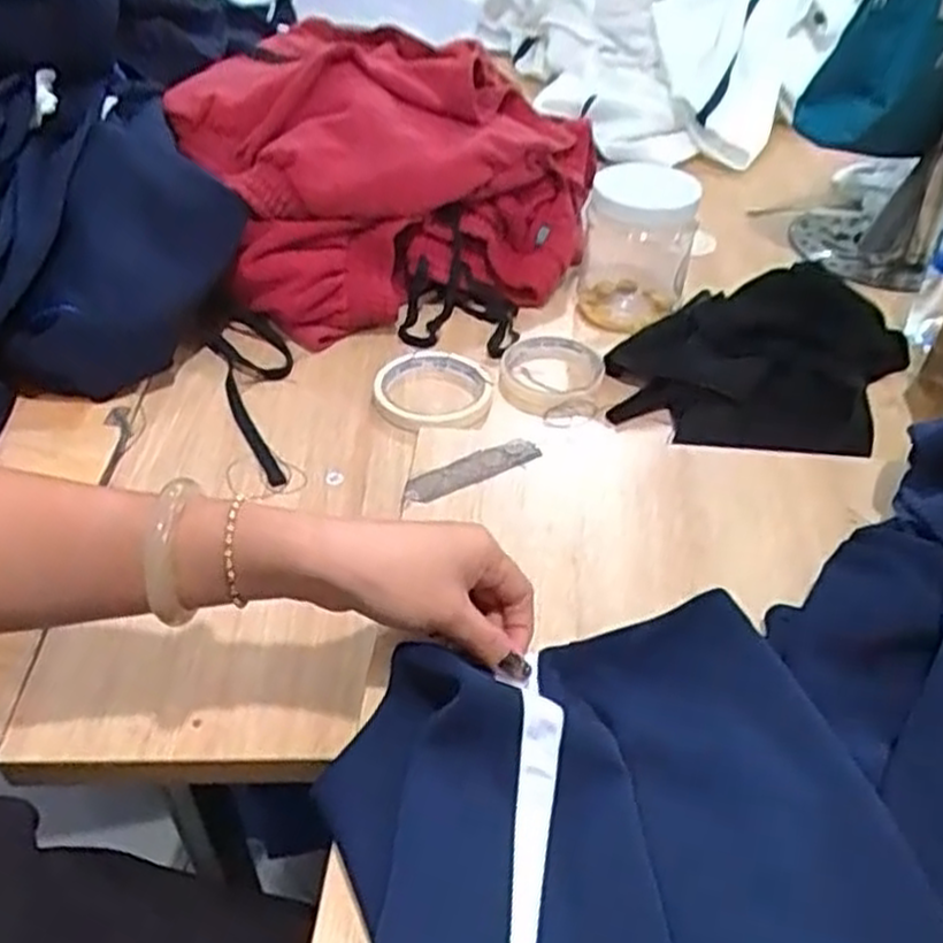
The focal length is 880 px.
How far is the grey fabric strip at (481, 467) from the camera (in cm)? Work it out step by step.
Endpoints: (403, 498), (534, 444)
Real size ≈ 9.5 cm
Apparent size = √((534 - 403)² + (498 - 444)²) = 142 px
Distance from the camera = focal length × real size / apparent size = 880 × 9.5 / 142 = 58.9 cm
